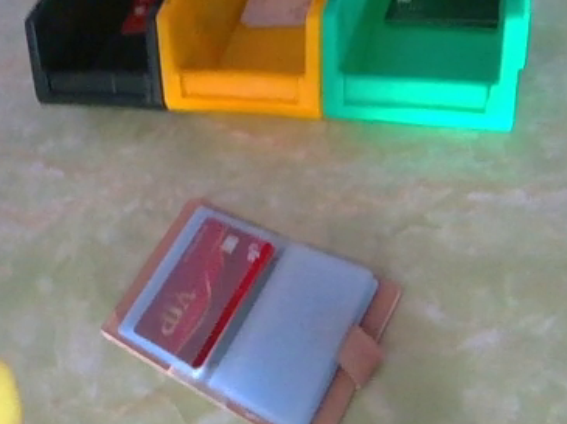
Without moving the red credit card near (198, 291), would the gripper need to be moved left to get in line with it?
yes
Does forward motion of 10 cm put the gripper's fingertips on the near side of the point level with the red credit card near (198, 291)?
yes
